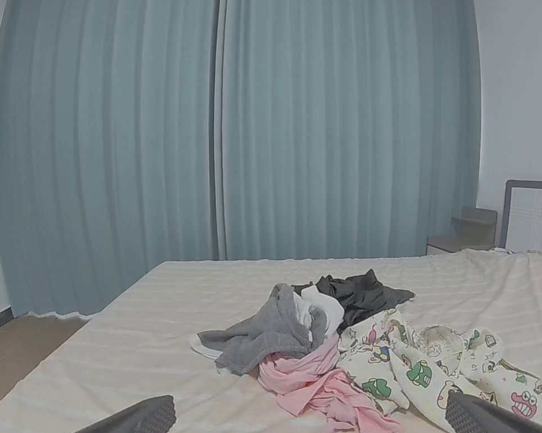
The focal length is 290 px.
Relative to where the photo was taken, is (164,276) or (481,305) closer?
(481,305)

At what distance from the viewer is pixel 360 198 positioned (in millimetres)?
1694

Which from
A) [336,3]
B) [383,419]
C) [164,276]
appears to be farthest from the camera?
[336,3]

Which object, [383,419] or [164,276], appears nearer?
[383,419]

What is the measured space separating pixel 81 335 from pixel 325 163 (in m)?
1.420

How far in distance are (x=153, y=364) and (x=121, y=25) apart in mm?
1870

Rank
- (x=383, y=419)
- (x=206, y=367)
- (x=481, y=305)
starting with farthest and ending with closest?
(x=481, y=305) > (x=206, y=367) > (x=383, y=419)

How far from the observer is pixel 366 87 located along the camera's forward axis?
1.614 meters

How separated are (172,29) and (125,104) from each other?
50.9 centimetres

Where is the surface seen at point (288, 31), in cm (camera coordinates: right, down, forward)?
(7.8, -109.0, 156.9)

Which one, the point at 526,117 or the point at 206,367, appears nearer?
the point at 206,367

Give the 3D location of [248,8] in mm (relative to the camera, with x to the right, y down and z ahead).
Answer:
(-157, -1229, 1546)

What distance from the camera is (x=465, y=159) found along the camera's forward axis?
1.741m

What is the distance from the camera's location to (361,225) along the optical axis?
1.708m

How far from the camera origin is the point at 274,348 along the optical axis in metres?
0.454

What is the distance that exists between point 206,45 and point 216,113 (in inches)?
16.42

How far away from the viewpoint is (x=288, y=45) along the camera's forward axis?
5.170 feet

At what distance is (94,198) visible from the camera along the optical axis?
161.9cm

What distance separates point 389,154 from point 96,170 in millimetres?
1733

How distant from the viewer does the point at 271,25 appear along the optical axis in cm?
156.0

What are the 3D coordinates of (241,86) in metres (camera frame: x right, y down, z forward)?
(-0.174, -0.733, 1.592)

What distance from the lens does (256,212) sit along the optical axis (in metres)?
1.657

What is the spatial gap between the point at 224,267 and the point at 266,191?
53.0 centimetres
